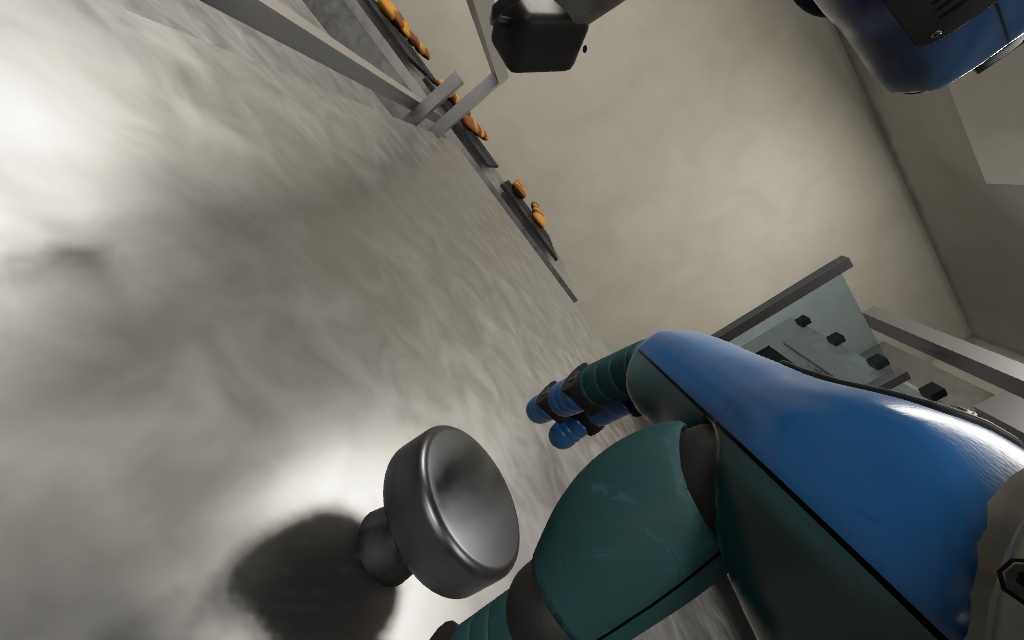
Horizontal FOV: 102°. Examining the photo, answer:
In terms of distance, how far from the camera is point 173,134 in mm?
226

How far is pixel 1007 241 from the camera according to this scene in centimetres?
254.8

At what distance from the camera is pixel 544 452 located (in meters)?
0.41

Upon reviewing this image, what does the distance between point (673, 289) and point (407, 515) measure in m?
3.41

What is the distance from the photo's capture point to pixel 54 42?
0.638ft

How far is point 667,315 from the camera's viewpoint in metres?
3.35

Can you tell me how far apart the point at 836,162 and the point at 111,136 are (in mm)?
3822

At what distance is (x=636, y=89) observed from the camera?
9.275 feet

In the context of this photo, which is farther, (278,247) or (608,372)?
(278,247)

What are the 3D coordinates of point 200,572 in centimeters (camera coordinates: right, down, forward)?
(-9.0, 7.3, 12.1)

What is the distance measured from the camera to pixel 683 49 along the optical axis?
274.2cm

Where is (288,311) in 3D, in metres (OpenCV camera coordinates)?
(-0.117, -0.004, 0.219)

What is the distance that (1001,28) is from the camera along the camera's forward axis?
0.14 m

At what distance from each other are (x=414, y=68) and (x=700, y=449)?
2441 mm

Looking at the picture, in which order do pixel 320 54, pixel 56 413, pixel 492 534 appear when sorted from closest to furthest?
pixel 56 413
pixel 492 534
pixel 320 54

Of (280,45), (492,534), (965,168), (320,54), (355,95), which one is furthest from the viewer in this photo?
(965,168)

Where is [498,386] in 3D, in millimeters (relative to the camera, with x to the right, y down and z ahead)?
(-13, 65, 410)

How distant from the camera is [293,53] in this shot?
72.9 cm

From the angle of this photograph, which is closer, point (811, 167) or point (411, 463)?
point (411, 463)

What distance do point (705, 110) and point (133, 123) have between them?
130.79 inches

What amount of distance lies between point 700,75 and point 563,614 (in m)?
3.42

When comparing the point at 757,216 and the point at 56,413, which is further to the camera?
the point at 757,216

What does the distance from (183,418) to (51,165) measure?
11.0cm
